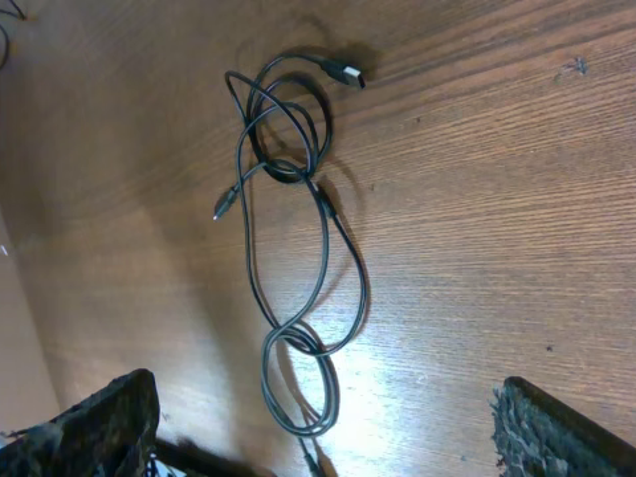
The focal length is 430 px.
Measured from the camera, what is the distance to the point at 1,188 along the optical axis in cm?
81.9

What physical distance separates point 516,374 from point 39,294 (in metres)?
0.850

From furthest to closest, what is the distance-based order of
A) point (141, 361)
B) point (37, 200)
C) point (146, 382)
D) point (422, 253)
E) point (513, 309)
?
point (37, 200) → point (141, 361) → point (422, 253) → point (513, 309) → point (146, 382)

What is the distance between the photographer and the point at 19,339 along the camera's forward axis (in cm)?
85.2

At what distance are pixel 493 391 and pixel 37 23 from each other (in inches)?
26.66

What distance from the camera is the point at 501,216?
0.235 metres

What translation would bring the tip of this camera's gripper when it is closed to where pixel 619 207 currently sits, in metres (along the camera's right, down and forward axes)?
(0.141, -0.050, 0.104)

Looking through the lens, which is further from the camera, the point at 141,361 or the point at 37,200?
the point at 37,200

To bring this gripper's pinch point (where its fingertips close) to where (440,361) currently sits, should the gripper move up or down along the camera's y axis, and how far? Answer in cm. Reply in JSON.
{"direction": "down", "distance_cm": 4.6}

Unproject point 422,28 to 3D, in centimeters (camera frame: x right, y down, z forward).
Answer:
(5.9, -12.0, 24.2)

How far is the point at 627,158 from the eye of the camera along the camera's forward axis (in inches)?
7.58

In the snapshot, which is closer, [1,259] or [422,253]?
[422,253]

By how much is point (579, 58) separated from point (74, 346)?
818 millimetres

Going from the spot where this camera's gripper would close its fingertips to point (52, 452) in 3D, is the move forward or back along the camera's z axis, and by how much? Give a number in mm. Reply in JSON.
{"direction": "back", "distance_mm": 33}

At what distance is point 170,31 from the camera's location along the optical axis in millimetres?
392

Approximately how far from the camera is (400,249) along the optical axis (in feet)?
0.928

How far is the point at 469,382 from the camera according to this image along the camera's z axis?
27.0 centimetres

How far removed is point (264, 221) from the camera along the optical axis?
363 millimetres

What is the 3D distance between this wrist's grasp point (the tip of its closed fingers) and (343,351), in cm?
24.8

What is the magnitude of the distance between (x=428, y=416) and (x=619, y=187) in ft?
0.623

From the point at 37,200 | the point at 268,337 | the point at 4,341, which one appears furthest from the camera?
the point at 4,341

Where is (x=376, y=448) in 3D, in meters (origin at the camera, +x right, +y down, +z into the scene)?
(0.047, 0.165, 0.335)

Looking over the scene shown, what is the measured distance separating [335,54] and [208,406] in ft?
1.311

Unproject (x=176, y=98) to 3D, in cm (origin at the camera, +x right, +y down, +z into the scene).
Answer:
(-13.2, -13.1, 40.6)

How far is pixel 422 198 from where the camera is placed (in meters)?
0.265

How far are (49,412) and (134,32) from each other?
2.623 ft

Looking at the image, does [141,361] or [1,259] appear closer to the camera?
[141,361]
